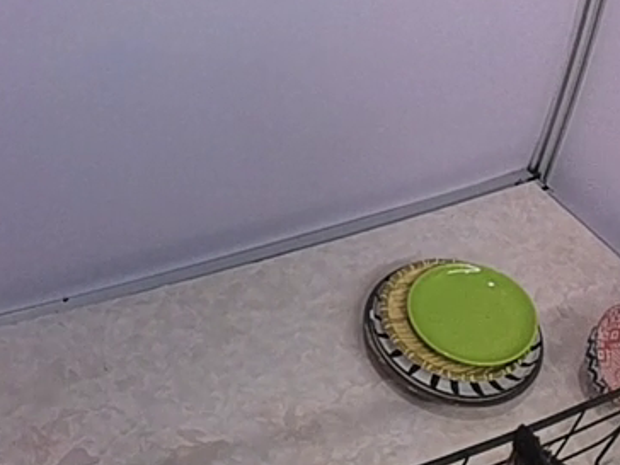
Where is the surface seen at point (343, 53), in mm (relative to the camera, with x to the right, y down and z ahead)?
(40, -200, 657)

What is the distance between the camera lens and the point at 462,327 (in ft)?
2.086

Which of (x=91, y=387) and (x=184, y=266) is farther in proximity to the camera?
(x=184, y=266)

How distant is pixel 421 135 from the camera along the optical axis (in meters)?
0.813

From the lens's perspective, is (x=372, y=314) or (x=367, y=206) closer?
(x=372, y=314)

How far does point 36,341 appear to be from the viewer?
1.965 feet

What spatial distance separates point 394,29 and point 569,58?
38.4cm

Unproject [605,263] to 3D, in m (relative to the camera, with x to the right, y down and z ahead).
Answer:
(0.435, 0.050, 0.815)

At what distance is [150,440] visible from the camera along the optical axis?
534mm

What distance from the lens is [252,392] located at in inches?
23.43

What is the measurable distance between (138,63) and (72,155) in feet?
0.380

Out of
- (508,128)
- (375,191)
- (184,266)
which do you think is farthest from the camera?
(508,128)

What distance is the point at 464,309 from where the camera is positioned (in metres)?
0.655

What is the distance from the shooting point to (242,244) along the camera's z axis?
0.770 metres

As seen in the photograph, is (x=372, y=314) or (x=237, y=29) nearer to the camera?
(x=237, y=29)

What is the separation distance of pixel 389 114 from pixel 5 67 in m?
0.466

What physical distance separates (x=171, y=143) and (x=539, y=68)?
0.579 meters

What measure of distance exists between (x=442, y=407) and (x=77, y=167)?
1.477ft

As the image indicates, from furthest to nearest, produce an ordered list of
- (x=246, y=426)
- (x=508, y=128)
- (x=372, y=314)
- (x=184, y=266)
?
(x=508, y=128), (x=184, y=266), (x=372, y=314), (x=246, y=426)

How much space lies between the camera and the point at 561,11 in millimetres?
806

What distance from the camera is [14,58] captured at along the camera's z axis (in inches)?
18.52

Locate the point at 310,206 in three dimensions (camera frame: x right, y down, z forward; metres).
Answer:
(0.001, -0.033, 0.790)

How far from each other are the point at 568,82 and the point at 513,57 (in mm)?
155
